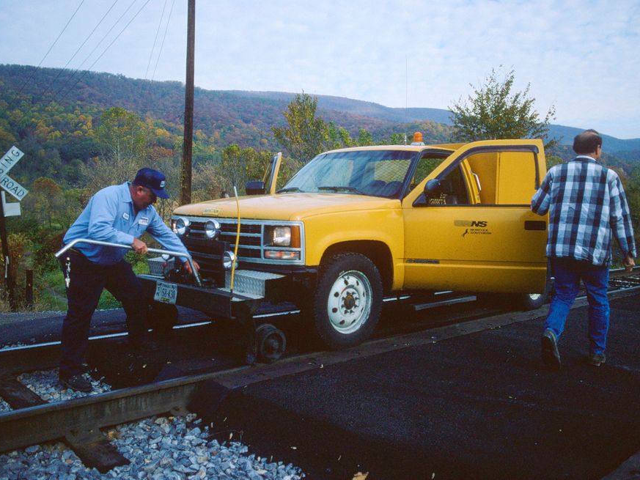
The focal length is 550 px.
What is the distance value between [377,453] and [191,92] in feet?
53.9

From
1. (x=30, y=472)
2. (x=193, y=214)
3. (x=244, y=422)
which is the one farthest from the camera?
(x=193, y=214)

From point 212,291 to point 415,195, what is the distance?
247 centimetres

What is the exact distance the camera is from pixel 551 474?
3071 mm

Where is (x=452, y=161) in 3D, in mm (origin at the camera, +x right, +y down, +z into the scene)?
(1478, -875, 6214)

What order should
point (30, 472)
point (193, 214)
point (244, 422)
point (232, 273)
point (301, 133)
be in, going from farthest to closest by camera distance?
1. point (301, 133)
2. point (193, 214)
3. point (232, 273)
4. point (244, 422)
5. point (30, 472)

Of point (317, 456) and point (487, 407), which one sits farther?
point (487, 407)

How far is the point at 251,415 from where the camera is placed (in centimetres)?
393

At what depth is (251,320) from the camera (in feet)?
15.8

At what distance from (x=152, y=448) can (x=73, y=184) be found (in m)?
62.2

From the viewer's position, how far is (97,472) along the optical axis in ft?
10.7

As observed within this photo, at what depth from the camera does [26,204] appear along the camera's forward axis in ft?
145

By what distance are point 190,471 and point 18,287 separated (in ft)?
55.6

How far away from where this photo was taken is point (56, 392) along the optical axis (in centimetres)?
450

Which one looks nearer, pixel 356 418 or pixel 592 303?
pixel 356 418

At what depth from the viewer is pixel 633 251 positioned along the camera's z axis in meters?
4.98

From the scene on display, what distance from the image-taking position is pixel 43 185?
171 feet

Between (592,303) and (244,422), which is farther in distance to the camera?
(592,303)

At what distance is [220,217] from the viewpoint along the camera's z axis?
211 inches

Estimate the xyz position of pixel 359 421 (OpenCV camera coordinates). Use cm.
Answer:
(27, 123, 375)

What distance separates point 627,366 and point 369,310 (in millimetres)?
2422

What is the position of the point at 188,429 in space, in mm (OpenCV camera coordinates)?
(-940, 1354, 3928)

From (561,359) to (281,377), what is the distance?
276 cm
